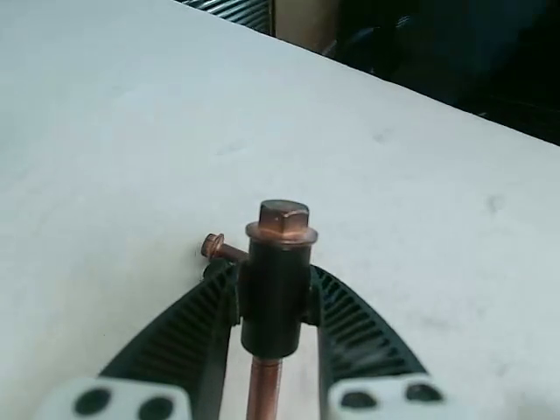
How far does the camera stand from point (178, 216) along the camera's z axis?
0.291m

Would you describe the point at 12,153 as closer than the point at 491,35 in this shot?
Yes

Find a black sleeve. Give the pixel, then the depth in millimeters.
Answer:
(273, 293), 117 millimeters

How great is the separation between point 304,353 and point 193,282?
0.083m

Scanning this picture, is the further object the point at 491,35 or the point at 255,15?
the point at 255,15

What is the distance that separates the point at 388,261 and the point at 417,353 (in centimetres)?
6.6

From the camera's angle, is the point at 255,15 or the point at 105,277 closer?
the point at 105,277

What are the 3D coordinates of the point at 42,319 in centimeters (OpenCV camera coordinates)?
(-14.3, 6.3, 22.9)

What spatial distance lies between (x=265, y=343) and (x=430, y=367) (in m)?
0.151

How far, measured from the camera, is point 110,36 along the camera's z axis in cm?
47.0

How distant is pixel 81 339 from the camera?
0.735 ft

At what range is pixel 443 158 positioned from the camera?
36.7 centimetres

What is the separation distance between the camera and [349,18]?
176.1cm

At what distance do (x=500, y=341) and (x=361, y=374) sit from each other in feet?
0.676

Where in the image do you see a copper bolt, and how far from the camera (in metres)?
(284, 221), 0.113 metres

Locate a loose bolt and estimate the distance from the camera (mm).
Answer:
(214, 246), 255 mm

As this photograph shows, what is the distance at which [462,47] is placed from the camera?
0.436 metres

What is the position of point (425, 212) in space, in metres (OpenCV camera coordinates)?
(0.110, 0.001, 0.317)

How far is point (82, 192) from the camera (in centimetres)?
29.8

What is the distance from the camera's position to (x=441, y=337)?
0.244 meters
